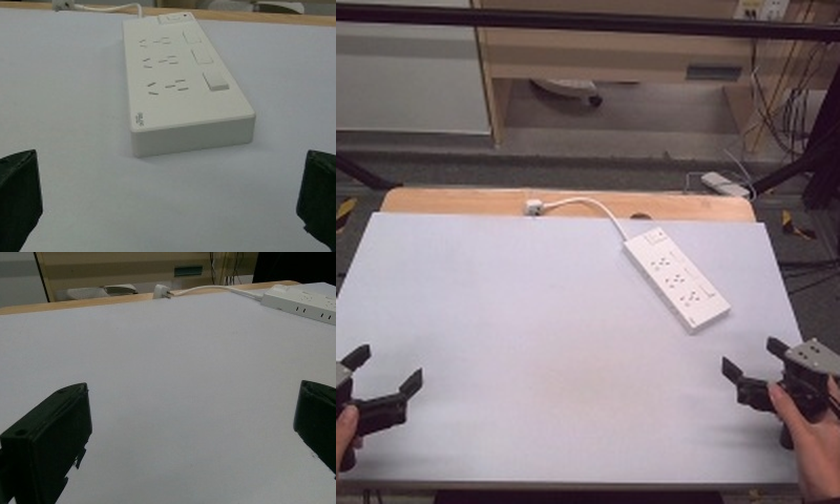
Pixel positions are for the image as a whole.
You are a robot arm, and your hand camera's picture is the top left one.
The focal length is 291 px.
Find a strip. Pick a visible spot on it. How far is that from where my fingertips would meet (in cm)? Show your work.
Where the fingertips would meet: at (164, 159), depth: about 11.2 cm
Strip: at (180, 83), depth: about 23.2 cm
Ahead = object depth - fingertip depth = 23.2 - 11.2 = 12.0 cm
Right of the fingertips: about 2.2 cm
Down from the fingertips: about -5.4 cm
Total distance = sqrt(ahead^2 + right^2 + down^2) = sqrt(12.0^2 + 2.2^2 + (-5.4)^2) = 13.3 cm
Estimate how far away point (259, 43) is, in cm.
32.2
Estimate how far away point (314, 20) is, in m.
0.40
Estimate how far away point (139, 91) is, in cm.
23.0
